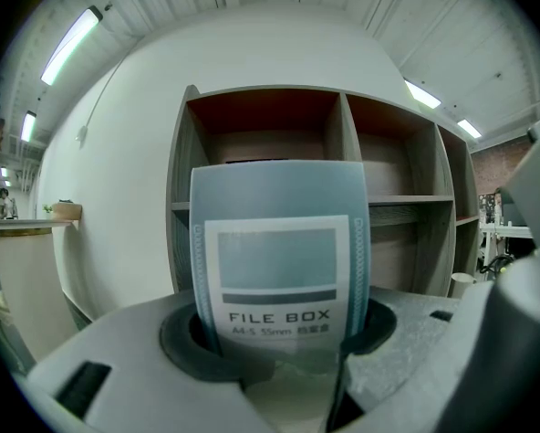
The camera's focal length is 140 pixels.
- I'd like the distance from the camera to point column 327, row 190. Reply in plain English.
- Seen from the camera, point column 327, row 190 lies at a depth of 60 mm.
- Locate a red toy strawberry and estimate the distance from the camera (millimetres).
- This image doesn't seem to have a red toy strawberry in it.
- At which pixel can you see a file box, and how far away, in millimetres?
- column 280, row 255, 58 mm
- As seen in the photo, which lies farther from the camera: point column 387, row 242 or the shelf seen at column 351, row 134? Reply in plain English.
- From the camera's viewpoint, the farther of point column 387, row 242 and the shelf seen at column 351, row 134 is point column 387, row 242.
